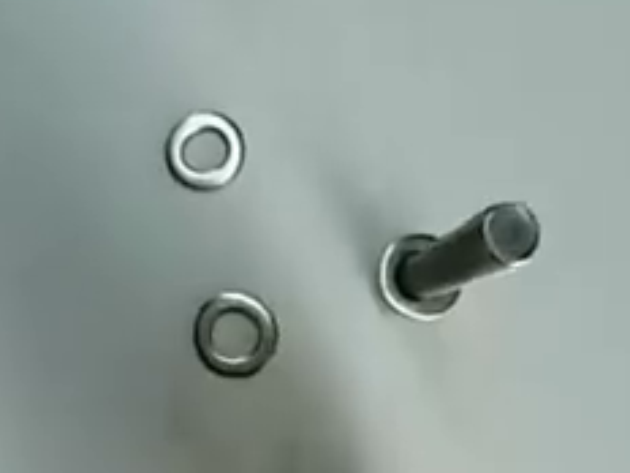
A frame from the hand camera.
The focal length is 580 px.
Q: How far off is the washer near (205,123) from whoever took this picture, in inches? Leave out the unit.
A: 5.4
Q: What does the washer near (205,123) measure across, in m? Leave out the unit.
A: 0.019
